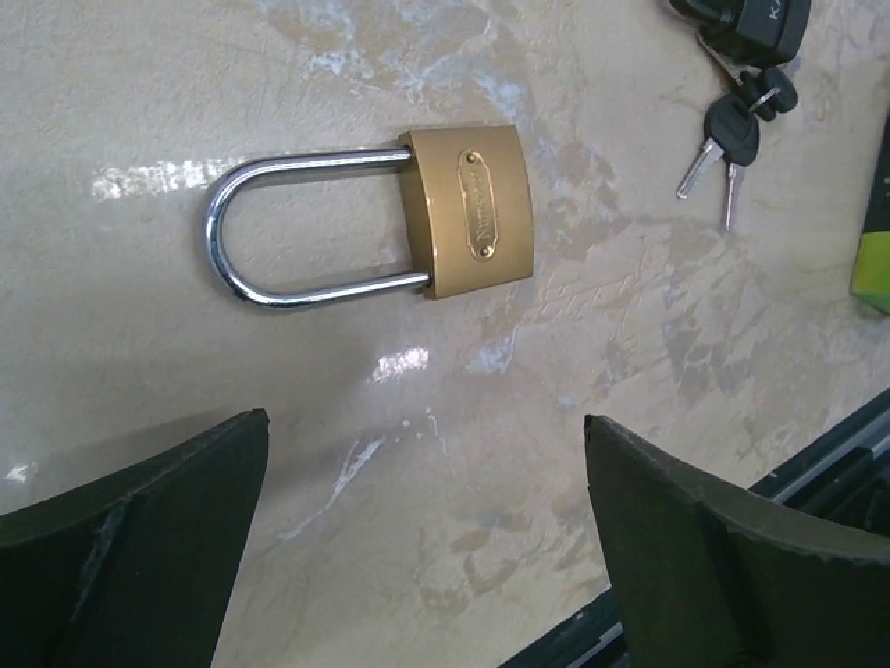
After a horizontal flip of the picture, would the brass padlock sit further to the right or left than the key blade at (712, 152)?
right

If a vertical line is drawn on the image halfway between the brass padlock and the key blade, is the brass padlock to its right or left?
left

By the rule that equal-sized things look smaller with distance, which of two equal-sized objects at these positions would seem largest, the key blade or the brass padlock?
the brass padlock

